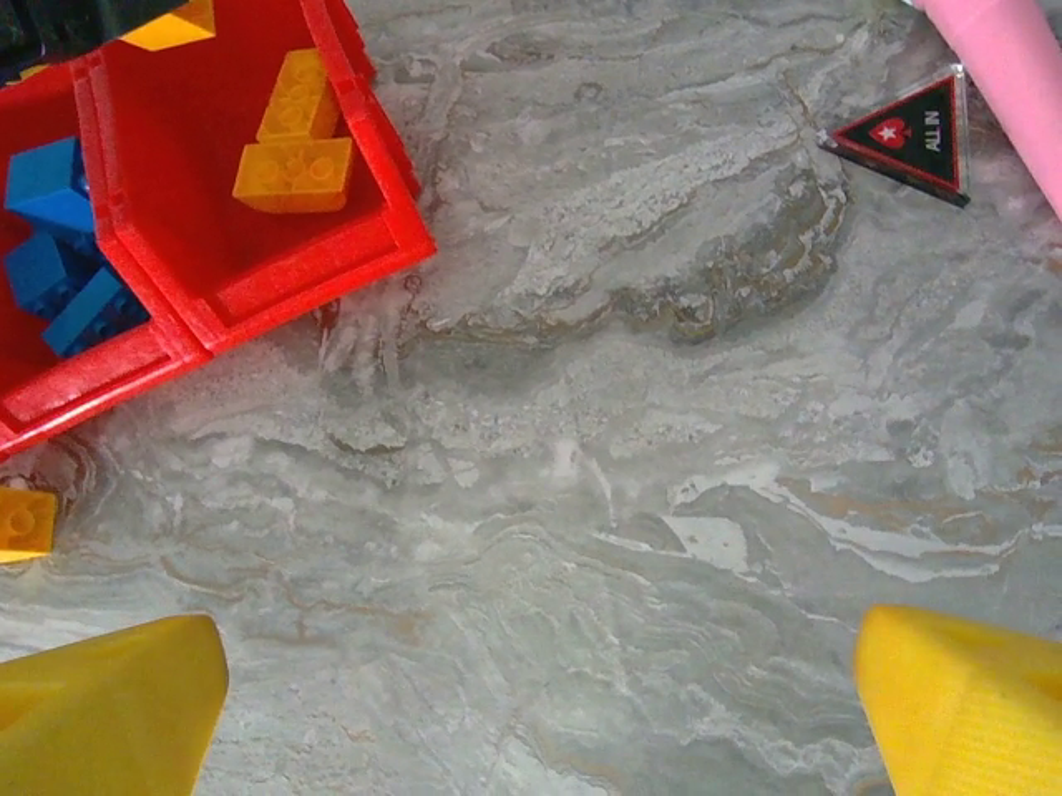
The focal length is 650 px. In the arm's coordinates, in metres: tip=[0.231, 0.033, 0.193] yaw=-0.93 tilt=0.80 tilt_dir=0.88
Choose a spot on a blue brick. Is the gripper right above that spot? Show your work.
Blue brick: pixel (45, 269)
Where the gripper would land: (646, 628)
Gap right in the image ≈ -0.299 m
Gap up in the image ≈ 0.184 m
Image right, in the arm's axes = (cos(yaw), sin(yaw)) = (cos(-0.93), sin(-0.93)) = (0.598, -0.802)
Image up, in the arm's axes = (-sin(yaw), cos(yaw)) = (0.802, 0.598)
Move = gap right * image right + gap up * image up = -0.299 * (0.598, -0.802) + 0.184 * (0.802, 0.598) = (-0.031, 0.350) m
Target = tip + move = (0.231, 0.033) + (-0.031, 0.350) = (0.200, 0.383) m
Distance to move = sqrt((-0.031)^2 + 0.350^2) = 0.351 m
Lined up (within 0.02 m)? 0.351 >= 0.02, so no
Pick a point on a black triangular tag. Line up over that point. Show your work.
Black triangular tag: pixel (913, 141)
Where the gripper would land: (646, 628)
Gap right in the image ≈ 0.132 m
Gap up in the image ≈ 0.199 m
Image right, in the arm's axes = (cos(yaw), sin(yaw)) = (cos(-0.93), sin(-0.93)) = (0.598, -0.802)
Image up, in the arm's axes = (-sin(yaw), cos(yaw)) = (0.802, 0.598)
Move = gap right * image right + gap up * image up = 0.132 * (0.598, -0.802) + 0.199 * (0.802, 0.598) = (0.239, 0.013) m
Target = tip + move = (0.231, 0.033) + (0.239, 0.013) = (0.470, 0.046) m
Distance to move = sqrt(0.239^2 + 0.013^2) = 0.239 m
Already lined up (within 0.02 m)? 0.239 >= 0.02, so no
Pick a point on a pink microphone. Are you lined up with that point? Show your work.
Pink microphone: pixel (1004, 42)
Where the gripper would land: (646, 628)
Gap right in the image ≈ 0.165 m
Gap up in the image ≈ 0.223 m
Image right, in the arm's axes = (cos(yaw), sin(yaw)) = (cos(-0.93), sin(-0.93)) = (0.598, -0.802)
Image up, in the arm's axes = (-sin(yaw), cos(yaw)) = (0.802, 0.598)
Move = gap right * image right + gap up * image up = 0.165 * (0.598, -0.802) + 0.223 * (0.802, 0.598) = (0.278, 0.001) m
Target = tip + move = (0.231, 0.033) + (0.278, 0.001) = (0.509, 0.034) m
Distance to move = sqrt(0.278^2 + 0.001^2) = 0.278 m
Lined up (within 0.02 m)? 0.278 >= 0.02, so no
